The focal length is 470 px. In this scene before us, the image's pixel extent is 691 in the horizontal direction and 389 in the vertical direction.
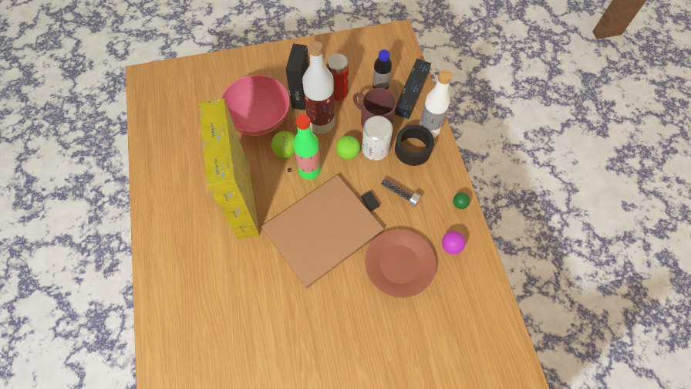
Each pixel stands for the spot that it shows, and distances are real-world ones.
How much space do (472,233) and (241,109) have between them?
71.6cm

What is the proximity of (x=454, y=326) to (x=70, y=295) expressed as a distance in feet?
5.123

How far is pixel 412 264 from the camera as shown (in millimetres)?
1155

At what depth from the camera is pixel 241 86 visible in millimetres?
1323

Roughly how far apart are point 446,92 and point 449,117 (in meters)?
1.138

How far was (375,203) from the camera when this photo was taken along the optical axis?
1213 mm

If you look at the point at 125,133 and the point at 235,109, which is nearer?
the point at 235,109

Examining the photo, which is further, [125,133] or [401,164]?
[125,133]

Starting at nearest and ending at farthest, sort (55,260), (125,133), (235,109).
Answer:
(235,109)
(55,260)
(125,133)

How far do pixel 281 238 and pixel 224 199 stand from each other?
23.1 cm

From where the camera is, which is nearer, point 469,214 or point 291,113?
point 469,214

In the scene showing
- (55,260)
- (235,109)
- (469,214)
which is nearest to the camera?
(469,214)

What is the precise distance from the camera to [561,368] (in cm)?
178.1

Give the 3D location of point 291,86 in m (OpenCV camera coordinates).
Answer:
(-0.145, -0.288, 1.262)

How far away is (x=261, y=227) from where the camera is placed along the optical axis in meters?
1.177

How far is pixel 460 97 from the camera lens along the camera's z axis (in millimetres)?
2315

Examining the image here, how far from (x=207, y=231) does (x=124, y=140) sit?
1.257 m

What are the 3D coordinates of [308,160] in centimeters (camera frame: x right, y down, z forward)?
(-9.2, -8.3, 116.9)

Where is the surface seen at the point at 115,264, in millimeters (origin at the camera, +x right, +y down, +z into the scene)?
(-942, 286, 1942)

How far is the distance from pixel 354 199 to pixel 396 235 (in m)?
0.139

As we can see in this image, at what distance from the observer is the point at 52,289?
6.218ft

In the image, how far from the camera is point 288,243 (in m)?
1.159

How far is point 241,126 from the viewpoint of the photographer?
131.6 centimetres
